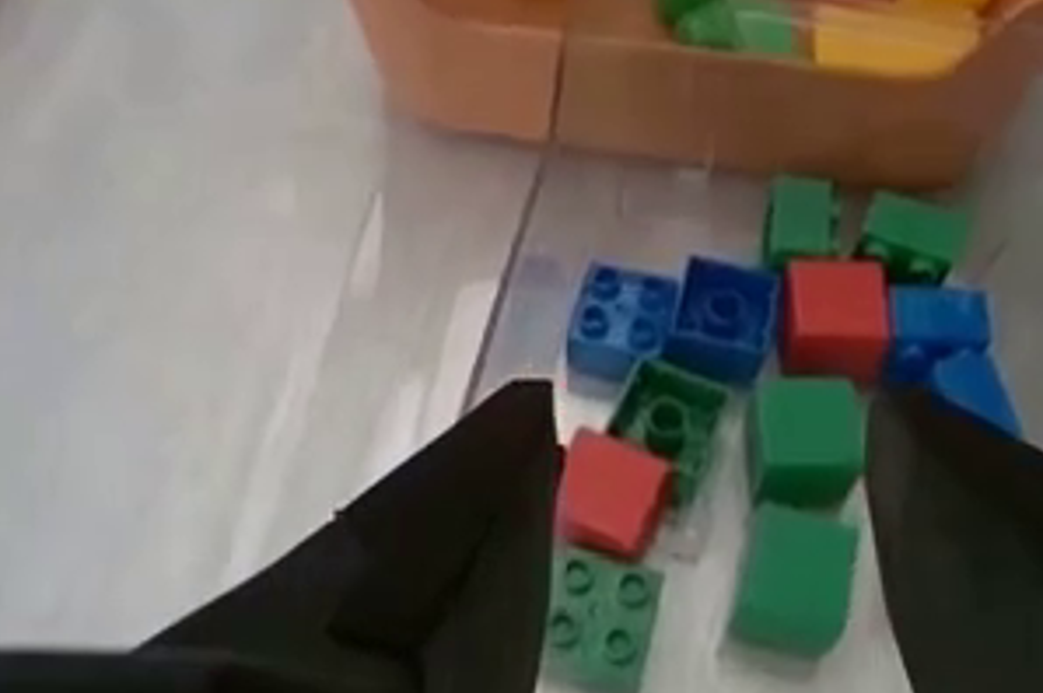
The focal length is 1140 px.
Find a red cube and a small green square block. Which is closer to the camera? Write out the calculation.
Red cube: at (834, 288), depth ≈ 37.4 cm
Small green square block: at (603, 617), depth ≈ 32.2 cm
Compare the depths: 32.2 < 37.4
Closer to the camera: small green square block
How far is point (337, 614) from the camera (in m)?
0.06
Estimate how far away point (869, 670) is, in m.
0.33
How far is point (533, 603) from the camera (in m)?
0.09
